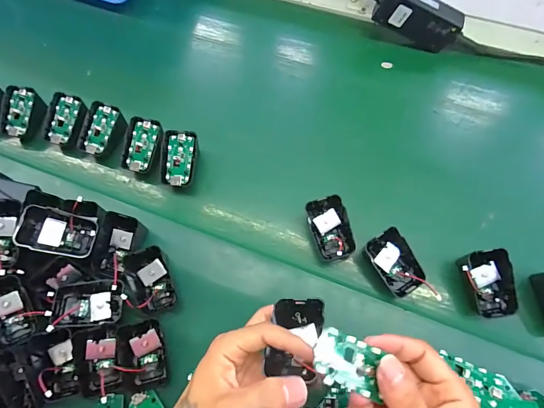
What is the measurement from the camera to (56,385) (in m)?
0.349

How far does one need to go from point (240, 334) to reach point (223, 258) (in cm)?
14.5

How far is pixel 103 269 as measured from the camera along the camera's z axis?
0.381 m

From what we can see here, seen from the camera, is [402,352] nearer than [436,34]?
Yes

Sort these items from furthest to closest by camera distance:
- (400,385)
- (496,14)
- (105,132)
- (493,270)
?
(496,14) > (105,132) > (493,270) > (400,385)

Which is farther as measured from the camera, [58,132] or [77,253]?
[58,132]

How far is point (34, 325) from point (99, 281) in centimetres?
8.3

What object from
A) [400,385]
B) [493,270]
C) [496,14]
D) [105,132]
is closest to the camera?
[400,385]

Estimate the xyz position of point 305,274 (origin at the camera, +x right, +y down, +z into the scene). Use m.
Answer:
(0.038, 0.080, 0.384)

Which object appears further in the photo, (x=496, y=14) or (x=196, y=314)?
(x=496, y=14)

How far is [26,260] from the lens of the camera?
0.353 m

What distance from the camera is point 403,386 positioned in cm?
21.8

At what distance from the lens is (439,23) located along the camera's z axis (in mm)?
459

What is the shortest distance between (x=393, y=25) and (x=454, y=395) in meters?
0.459

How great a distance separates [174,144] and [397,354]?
1.100 feet

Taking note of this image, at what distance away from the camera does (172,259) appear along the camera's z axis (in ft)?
1.296

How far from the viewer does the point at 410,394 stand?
21.5cm

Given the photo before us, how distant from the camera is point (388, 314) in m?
0.360

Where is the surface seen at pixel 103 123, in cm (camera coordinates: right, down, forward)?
(-22.3, -10.7, 44.5)

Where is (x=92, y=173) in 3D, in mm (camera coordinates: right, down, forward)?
(-238, -41, 447)

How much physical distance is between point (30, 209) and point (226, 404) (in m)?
0.282

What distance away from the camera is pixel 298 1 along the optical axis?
1.795ft

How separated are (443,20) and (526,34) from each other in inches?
6.12
